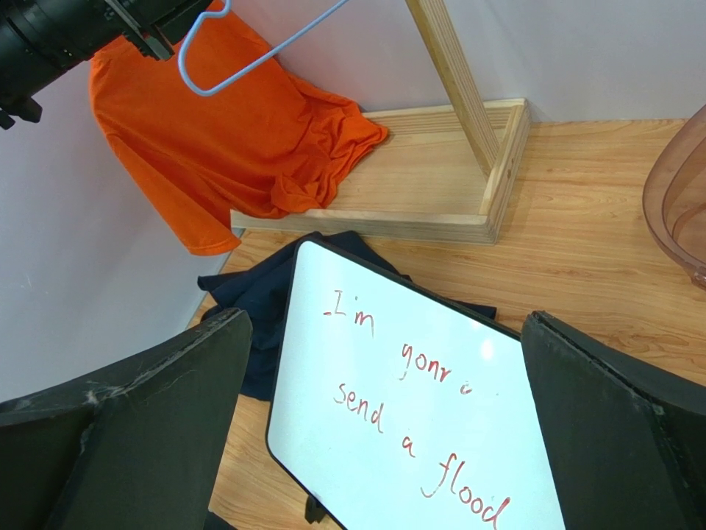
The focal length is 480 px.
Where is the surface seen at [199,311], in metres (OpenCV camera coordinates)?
(-0.282, 0.086, 0.896)

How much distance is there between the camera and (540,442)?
0.357 meters

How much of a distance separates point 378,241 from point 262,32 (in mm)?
427

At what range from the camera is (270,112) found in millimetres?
880

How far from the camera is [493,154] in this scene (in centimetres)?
65.5

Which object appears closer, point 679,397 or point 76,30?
point 679,397

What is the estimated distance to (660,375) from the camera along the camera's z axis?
0.286 ft

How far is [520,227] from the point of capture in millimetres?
652

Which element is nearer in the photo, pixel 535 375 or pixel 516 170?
pixel 535 375

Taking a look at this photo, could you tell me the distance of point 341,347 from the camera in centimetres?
51.5

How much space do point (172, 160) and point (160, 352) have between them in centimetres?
59.5

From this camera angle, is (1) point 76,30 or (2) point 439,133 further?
(2) point 439,133

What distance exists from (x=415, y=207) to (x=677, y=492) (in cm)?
71.0

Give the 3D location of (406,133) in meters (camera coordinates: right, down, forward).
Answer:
(0.099, -0.239, 0.859)

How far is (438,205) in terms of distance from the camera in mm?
738

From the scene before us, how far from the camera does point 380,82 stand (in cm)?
81.8

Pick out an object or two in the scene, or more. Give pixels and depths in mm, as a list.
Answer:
- orange t-shirt (218, 143): 756 mm

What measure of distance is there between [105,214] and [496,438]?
28.84 inches
